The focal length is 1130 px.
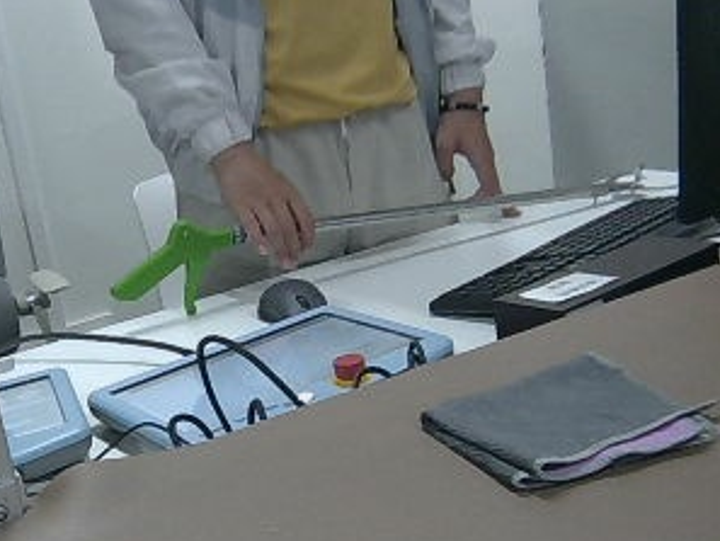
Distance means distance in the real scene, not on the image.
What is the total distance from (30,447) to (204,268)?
1.632 feet

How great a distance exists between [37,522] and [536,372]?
1.058 ft

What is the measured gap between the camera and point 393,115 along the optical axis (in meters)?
1.584

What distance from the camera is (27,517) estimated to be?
0.635 metres

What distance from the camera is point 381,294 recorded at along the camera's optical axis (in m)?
1.365

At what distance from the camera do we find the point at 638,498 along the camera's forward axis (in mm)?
580

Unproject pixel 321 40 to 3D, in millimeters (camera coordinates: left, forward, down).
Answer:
(53, 1512, -302)

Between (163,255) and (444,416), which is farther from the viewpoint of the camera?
(163,255)

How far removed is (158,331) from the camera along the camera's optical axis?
1340 millimetres

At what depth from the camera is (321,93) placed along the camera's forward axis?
1.519m

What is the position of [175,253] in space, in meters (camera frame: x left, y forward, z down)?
(0.224, 1.365, -0.021)

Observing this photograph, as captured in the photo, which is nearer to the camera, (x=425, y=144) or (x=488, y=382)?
(x=488, y=382)

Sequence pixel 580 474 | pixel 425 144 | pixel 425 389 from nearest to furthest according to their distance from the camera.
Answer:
pixel 580 474 < pixel 425 389 < pixel 425 144

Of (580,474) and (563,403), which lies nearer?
(580,474)

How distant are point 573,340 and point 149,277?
0.678 metres

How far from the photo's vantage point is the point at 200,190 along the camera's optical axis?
1.532 metres

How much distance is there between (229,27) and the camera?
147.5 centimetres

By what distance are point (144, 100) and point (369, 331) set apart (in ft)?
1.676

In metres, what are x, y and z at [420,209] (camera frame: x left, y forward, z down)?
(-0.079, 1.526, -0.080)

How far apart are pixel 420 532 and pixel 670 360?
0.853 feet

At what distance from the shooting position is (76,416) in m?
0.994

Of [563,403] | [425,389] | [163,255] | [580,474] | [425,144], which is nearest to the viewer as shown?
[580,474]

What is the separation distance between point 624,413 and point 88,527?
12.14 inches
